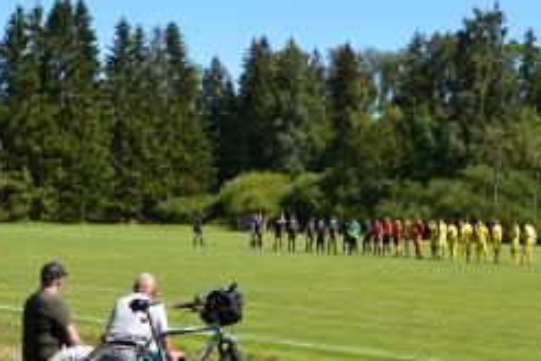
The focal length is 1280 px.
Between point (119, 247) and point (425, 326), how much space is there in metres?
34.1

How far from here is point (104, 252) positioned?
48.4m

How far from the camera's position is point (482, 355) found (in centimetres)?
1736

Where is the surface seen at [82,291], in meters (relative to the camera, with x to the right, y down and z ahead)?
(-3.86, 2.28, 26.61)

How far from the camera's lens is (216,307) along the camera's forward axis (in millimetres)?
10865

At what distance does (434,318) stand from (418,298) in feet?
16.6

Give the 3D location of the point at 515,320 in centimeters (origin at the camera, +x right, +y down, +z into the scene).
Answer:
(439, 250, 2291)

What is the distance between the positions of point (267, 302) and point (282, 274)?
10.9 meters

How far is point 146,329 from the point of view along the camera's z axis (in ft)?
36.6

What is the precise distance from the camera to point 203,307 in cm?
1105

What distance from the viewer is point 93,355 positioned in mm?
10722

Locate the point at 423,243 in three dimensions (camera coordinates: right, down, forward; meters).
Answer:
(8.84, 3.62, 74.02)

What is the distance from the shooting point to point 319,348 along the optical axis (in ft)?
57.0

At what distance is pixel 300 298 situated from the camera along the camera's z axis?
26483mm

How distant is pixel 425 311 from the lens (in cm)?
2443

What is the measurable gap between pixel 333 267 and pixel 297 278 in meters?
7.77
